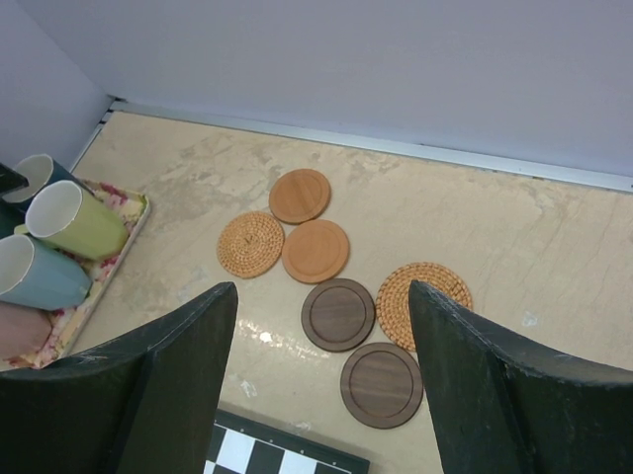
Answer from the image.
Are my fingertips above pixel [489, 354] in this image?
Yes
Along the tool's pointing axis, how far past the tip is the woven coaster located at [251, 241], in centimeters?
26 centimeters
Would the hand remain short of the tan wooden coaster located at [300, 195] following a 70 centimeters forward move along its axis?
No
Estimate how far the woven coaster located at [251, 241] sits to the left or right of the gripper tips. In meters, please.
Left: 0.10 meters
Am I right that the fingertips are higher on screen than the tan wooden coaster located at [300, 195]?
No
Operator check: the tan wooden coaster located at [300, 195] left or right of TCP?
Left
